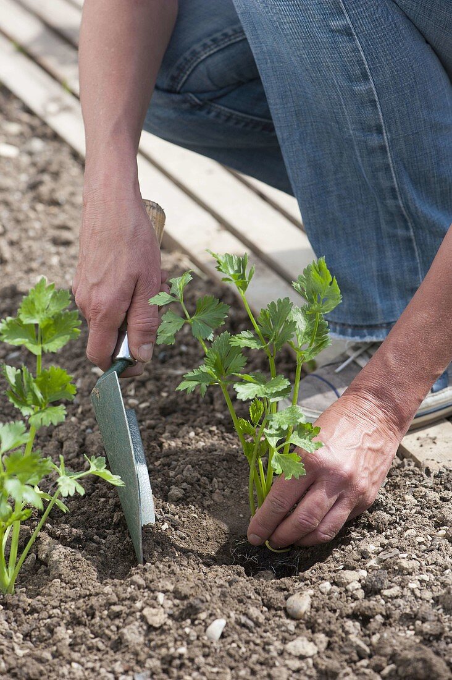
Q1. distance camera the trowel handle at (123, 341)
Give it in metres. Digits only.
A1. 0.885

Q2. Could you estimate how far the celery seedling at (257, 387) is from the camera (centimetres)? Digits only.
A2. 78.4

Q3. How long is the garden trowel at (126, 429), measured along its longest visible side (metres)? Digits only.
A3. 0.278

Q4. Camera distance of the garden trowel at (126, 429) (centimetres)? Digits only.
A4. 81.6

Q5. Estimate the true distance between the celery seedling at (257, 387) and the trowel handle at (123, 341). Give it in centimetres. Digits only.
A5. 15.0

